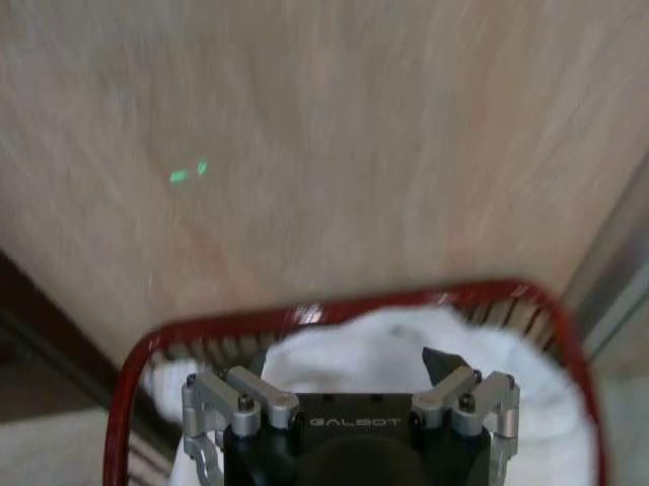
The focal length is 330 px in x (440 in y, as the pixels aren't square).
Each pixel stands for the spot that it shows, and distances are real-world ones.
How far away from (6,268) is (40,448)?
23.01 inches

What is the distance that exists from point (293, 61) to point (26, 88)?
15.2cm

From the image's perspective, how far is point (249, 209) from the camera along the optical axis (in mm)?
249

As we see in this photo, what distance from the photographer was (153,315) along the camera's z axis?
315 mm

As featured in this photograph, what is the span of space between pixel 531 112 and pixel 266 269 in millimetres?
218

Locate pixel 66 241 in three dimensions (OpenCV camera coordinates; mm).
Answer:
(-204, -5, 255)

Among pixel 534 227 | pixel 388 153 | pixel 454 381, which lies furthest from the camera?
pixel 534 227

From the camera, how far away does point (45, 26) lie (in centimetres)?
16.9

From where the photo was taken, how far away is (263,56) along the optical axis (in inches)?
7.31

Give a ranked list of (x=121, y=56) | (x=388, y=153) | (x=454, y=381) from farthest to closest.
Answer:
(x=388, y=153), (x=121, y=56), (x=454, y=381)

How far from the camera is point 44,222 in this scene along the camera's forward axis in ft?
0.797

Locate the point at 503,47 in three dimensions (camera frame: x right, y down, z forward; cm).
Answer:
(10.2, -8.9, 19.1)

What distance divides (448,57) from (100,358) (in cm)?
39.1

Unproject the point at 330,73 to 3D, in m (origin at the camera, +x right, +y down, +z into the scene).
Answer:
(0.001, -0.078, 0.193)

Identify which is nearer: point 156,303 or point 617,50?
point 617,50

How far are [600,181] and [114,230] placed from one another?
37.6 cm

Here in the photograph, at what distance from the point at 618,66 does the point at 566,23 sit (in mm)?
45

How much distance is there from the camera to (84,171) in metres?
0.220

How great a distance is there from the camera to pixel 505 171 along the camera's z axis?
9.57 inches

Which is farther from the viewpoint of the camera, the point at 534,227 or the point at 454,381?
the point at 534,227

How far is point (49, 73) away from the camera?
0.182m

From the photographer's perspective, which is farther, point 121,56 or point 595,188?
point 595,188

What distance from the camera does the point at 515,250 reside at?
293mm
